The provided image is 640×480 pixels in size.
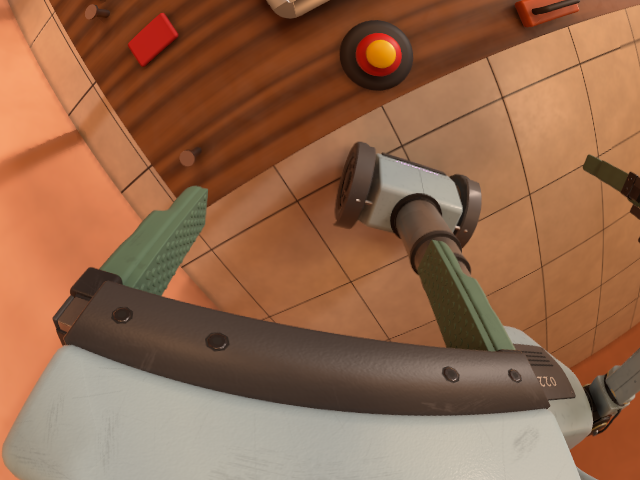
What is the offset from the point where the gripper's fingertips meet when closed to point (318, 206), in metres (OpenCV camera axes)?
(-0.007, -0.155, 1.358)

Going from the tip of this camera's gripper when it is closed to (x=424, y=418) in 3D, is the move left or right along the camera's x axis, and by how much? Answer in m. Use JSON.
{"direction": "right", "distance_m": 0.020}

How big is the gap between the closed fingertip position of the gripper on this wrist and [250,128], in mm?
423

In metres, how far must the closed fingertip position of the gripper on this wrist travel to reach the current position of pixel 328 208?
1.371

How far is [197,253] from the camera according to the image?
5.449 ft

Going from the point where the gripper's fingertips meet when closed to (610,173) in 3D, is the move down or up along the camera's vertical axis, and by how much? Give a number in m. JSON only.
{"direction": "up", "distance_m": 0.066}

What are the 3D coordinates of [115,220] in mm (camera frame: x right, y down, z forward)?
(-1029, -98, 1376)

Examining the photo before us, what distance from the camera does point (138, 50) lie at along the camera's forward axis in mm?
423

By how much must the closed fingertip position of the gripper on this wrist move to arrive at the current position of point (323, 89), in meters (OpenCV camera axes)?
(0.006, -0.241, 0.326)

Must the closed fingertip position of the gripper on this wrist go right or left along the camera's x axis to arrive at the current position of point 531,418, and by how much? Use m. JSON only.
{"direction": "right", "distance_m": 0.048}

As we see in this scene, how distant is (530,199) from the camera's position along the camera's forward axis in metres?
1.451

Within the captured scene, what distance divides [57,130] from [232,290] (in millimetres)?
1331

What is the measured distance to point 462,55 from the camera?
43.6cm

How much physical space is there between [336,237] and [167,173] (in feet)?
3.646

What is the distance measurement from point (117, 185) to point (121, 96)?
121.8cm

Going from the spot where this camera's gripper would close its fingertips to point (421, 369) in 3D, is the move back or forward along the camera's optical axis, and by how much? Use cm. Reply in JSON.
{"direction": "back", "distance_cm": 9.0}

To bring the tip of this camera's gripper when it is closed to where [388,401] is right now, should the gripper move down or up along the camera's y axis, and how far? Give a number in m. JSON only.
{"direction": "down", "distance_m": 0.035}

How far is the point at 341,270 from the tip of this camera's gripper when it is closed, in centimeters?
155.5

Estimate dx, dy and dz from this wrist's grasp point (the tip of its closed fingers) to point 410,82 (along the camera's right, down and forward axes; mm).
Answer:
(149, -255, 314)

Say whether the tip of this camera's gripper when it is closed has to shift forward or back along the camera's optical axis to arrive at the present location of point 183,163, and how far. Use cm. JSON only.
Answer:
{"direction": "forward", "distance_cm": 34.1}
